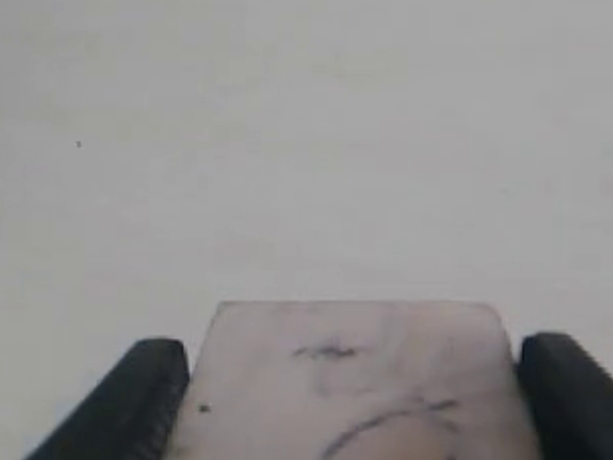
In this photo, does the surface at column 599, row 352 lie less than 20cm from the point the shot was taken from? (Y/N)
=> N.
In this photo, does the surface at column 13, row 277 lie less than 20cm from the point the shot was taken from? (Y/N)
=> N.
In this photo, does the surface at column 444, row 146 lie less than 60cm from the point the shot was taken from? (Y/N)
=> Y.
